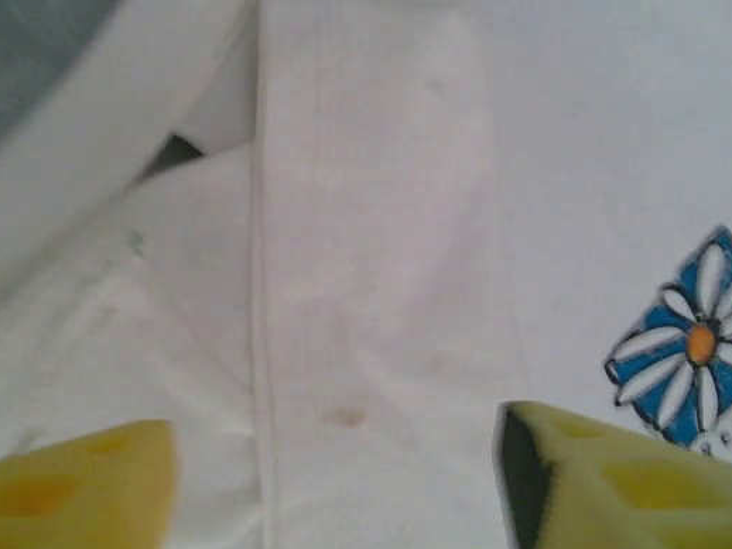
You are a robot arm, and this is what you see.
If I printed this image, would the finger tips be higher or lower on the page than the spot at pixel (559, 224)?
lower
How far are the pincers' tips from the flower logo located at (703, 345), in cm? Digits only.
20.7
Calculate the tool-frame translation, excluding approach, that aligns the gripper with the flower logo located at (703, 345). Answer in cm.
right: 15.4 / down: 7.2
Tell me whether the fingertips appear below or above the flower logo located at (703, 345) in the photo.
below
